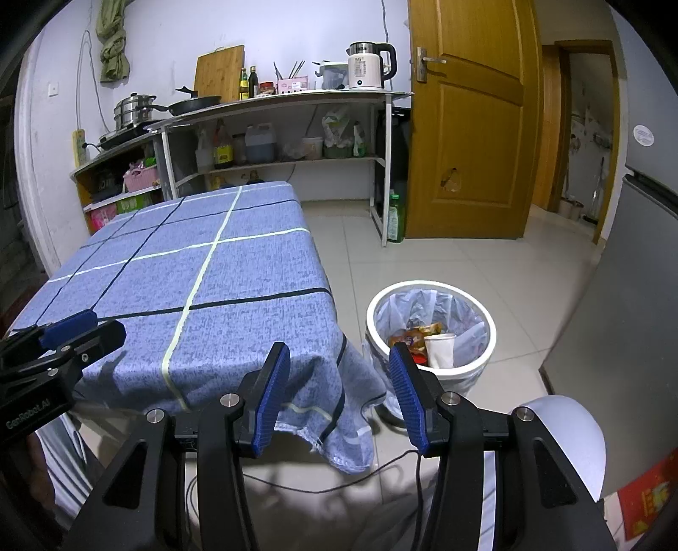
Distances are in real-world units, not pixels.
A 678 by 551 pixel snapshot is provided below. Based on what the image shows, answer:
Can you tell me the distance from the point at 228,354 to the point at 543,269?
147.7 centimetres

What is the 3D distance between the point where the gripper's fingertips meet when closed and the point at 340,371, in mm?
101

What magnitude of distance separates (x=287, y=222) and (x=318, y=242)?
88.0 cm

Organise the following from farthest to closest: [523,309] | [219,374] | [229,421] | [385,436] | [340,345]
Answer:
[523,309], [385,436], [340,345], [219,374], [229,421]

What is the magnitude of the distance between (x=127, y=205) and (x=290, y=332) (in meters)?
1.472

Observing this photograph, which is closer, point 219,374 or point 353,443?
point 219,374

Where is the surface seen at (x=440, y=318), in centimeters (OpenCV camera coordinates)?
(22.6, 7.4, 54.1)

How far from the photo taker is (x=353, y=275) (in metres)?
1.039

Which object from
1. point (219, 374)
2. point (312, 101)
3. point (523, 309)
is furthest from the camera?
point (312, 101)

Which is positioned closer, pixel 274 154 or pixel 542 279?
pixel 542 279

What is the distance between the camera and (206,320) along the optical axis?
22.5 cm

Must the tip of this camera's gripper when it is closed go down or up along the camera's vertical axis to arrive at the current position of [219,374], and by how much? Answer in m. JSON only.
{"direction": "down", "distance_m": 0.034}

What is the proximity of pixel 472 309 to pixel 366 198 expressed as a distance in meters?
1.242

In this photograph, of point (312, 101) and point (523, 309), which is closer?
point (523, 309)

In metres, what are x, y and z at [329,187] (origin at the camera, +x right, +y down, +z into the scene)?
(-0.050, -0.591, 1.513)

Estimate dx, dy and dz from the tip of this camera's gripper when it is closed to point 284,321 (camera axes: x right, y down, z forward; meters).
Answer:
(-0.047, -0.004, 0.095)

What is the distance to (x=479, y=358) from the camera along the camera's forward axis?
14.26 inches

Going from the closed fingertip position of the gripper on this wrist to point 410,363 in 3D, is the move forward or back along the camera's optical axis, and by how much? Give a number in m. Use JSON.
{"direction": "back", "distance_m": 0.031}

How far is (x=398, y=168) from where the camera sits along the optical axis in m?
1.179

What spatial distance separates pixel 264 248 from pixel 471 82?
126.4 centimetres

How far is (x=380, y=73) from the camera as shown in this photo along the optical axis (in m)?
0.783

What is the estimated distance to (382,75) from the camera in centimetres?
79.5

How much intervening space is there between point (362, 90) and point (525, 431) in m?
1.093

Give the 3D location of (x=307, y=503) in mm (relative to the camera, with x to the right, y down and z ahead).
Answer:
(-62, 438, 386)

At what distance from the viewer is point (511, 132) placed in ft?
3.173

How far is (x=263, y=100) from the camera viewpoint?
2.740 ft

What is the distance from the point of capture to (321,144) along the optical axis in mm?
1224
